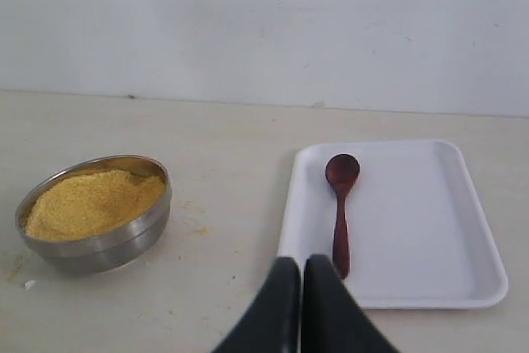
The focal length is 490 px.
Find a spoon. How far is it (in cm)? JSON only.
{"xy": [343, 167], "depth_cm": 56.7}
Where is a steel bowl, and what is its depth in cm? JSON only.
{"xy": [102, 252], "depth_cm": 43.4}
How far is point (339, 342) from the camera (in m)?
0.08
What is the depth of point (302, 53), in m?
0.69
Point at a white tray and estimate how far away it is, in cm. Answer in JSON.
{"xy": [421, 244], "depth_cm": 46.9}
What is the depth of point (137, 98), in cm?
82.2
